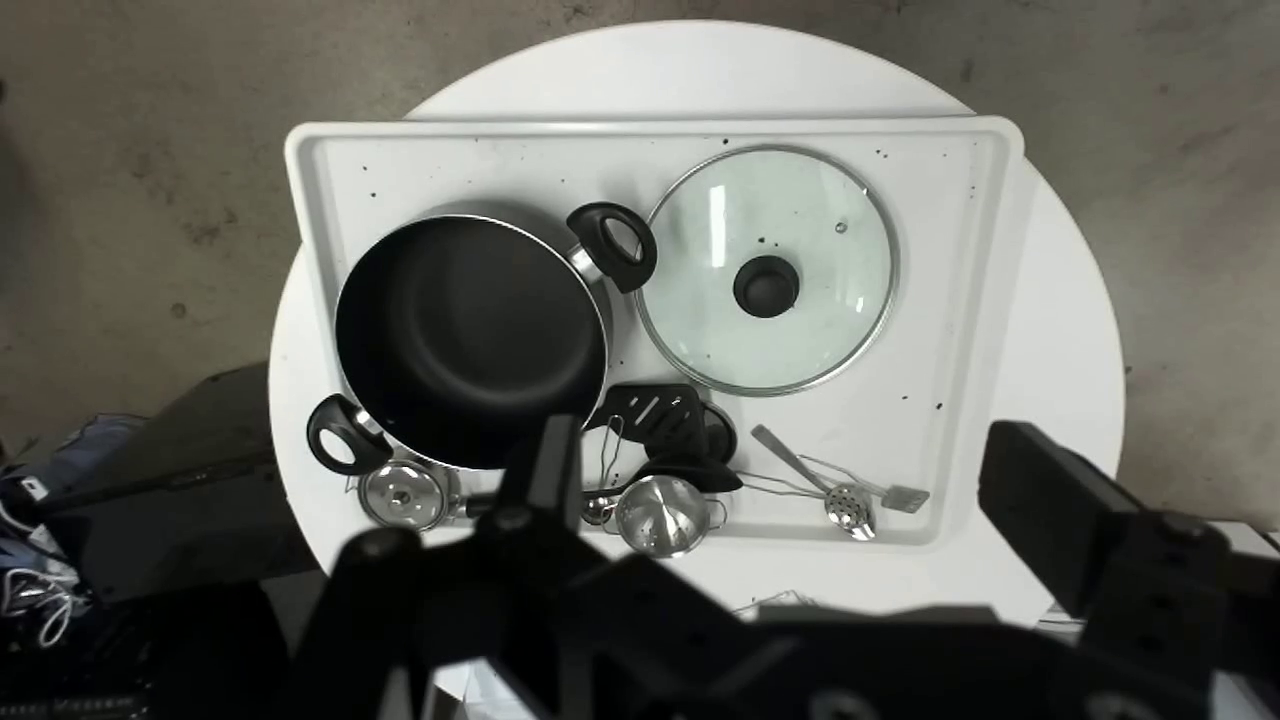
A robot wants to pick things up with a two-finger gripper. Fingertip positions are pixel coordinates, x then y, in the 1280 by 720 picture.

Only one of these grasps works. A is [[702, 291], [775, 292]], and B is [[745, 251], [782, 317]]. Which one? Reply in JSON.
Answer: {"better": "B", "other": "finger_hits_object"}

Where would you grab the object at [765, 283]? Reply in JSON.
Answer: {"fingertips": [[723, 291], [807, 274]]}

